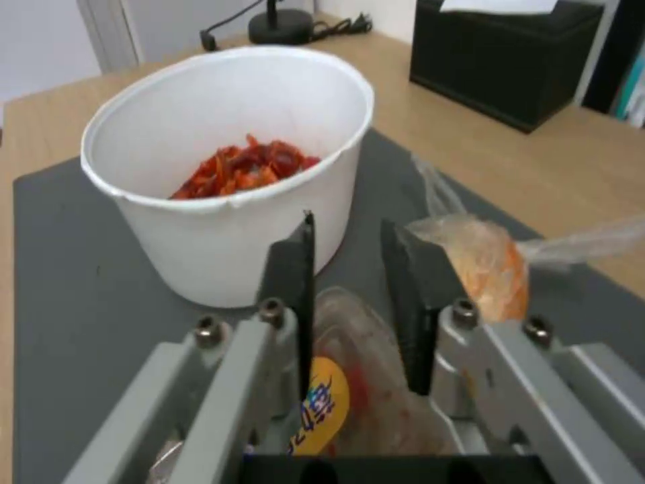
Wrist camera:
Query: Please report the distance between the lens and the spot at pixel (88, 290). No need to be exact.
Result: That's 29 cm.
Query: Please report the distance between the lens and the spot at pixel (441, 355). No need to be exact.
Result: That's 9 cm.
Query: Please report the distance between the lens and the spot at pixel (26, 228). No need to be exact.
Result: That's 34 cm.
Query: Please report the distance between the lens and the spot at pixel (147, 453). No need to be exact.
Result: That's 6 cm.
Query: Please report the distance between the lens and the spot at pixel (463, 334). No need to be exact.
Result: That's 8 cm.
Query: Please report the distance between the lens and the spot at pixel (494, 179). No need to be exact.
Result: That's 37 cm.
